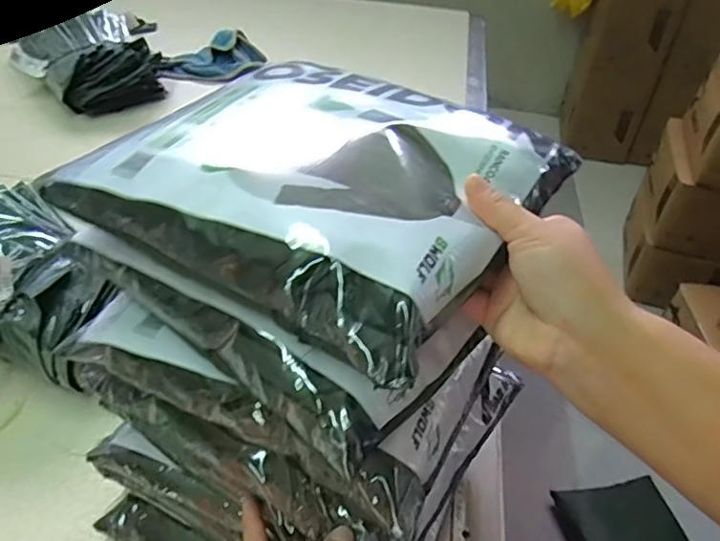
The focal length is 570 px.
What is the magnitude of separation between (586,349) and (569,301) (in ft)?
0.082

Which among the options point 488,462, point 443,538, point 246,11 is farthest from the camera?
point 246,11

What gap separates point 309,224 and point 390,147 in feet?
0.274

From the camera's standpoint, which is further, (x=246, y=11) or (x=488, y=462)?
(x=246, y=11)

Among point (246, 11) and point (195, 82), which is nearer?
point (195, 82)

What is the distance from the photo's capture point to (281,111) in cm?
39.2

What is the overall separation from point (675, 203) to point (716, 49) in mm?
828

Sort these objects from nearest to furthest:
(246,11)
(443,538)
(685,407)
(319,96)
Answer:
(685,407) → (319,96) → (443,538) → (246,11)

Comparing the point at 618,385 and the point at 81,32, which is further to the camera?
the point at 81,32

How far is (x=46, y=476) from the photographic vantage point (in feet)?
1.949

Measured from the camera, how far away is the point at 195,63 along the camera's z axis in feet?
4.609

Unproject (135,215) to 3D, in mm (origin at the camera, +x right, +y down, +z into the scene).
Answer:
(-134, -33, 337)

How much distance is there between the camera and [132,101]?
120.2cm

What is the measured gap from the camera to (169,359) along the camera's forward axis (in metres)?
0.375

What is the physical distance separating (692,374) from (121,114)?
1.193m

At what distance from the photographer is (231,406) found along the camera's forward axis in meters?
0.361

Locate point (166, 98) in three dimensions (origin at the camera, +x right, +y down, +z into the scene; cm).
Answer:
(-42.8, -38.0, 125.6)

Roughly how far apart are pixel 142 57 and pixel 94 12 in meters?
0.301

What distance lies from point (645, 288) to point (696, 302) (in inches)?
12.36

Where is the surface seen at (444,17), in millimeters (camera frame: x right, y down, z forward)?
(277, -828, 1858)

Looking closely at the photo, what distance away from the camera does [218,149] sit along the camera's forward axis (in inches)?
14.10

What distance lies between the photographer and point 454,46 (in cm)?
188.8

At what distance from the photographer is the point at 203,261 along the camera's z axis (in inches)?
12.34
